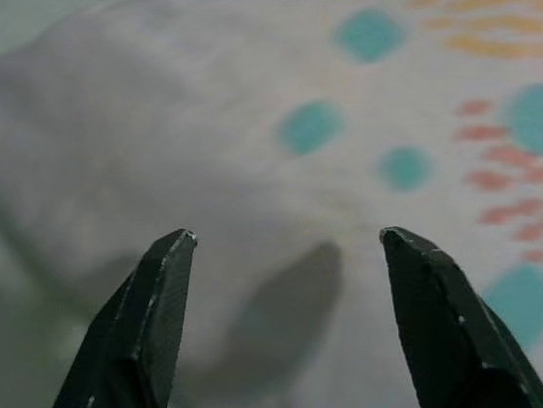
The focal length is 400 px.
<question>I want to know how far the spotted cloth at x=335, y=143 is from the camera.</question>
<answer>The depth is 15.0 cm.</answer>
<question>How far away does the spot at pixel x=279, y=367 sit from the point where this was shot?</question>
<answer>13.2 cm.</answer>
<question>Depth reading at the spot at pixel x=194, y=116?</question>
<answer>It's about 15.9 cm away.</answer>
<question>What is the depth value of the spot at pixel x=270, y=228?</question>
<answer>Somewhere near 14.5 cm.</answer>
